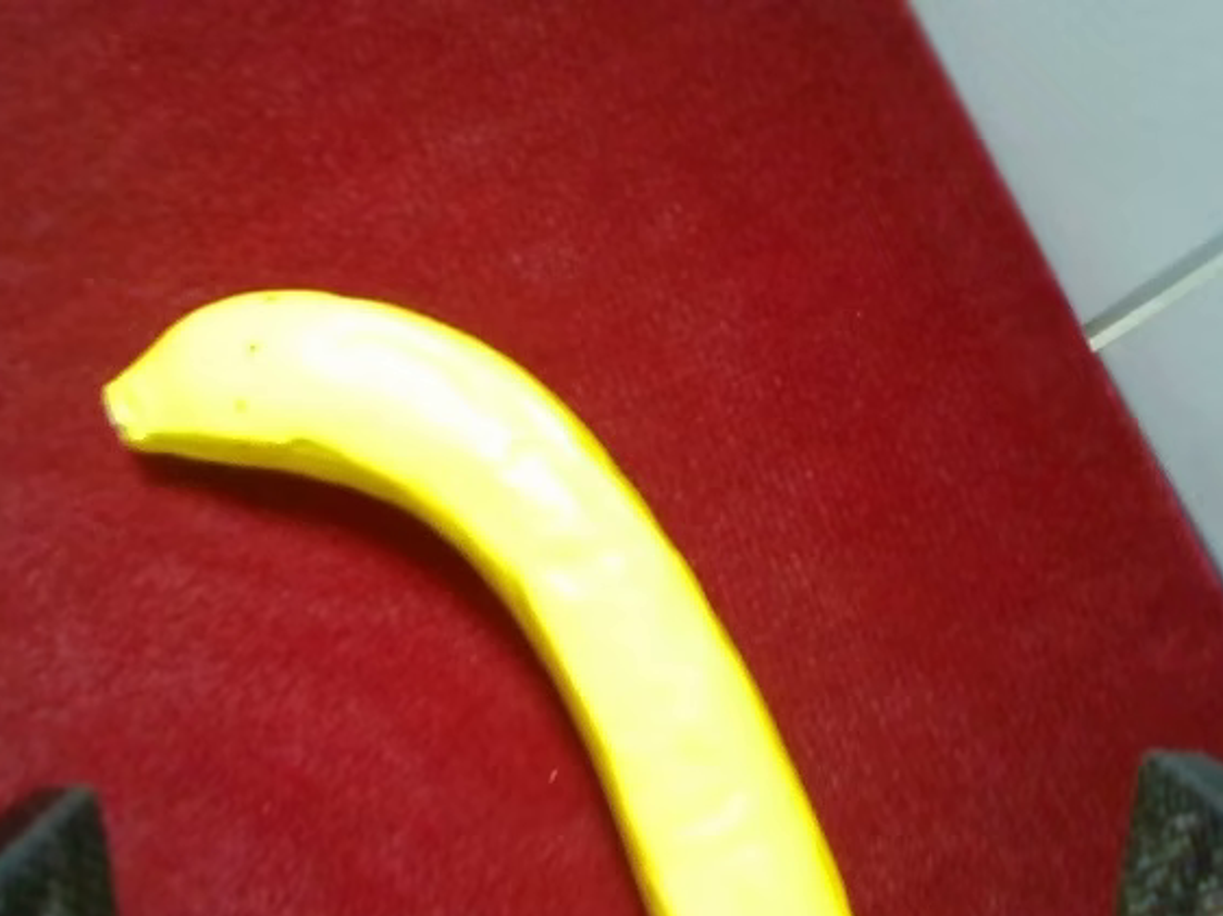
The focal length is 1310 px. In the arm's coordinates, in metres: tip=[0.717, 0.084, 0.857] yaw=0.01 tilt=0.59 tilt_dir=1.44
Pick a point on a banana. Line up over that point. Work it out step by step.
Banana: at (371, 397)
Spot straight below the gripper: (535, 822)
Error right in the picture ≈ -0.031 m
Error up in the picture ≈ 0.073 m
Picture right, in the arm's axes = (cos(yaw), sin(yaw)) = (cos(0.01), sin(0.01)) = (1.000, 0.010)
Picture up, in the arm's axes = (-sin(yaw), cos(yaw)) = (-0.010, 1.000)
Move = error right · picture right + error up · picture up = -0.031 · (1.000, 0.010) + 0.073 · (-0.010, 1.000) = (-0.032, 0.073) m
Target = tip + move = (0.717, 0.084) + (-0.032, 0.073) = (0.685, 0.157) m
Length of the move = √((-0.032)² + 0.073²) = 0.080 m
Lined up already (within 0.02 m)? 0.080 ≥ 0.02, so no
